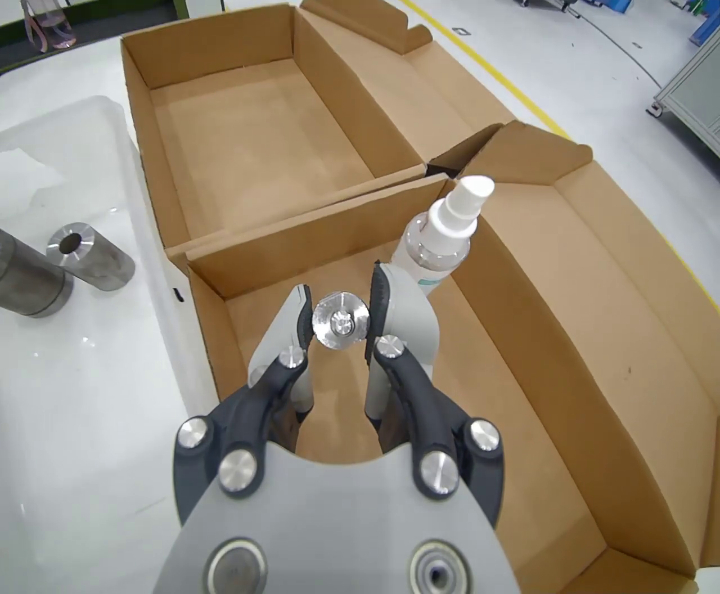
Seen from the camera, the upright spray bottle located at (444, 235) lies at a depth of 140 millimeters.
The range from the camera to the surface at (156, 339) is 222 millimeters.
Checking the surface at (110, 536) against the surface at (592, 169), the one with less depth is the surface at (110, 536).
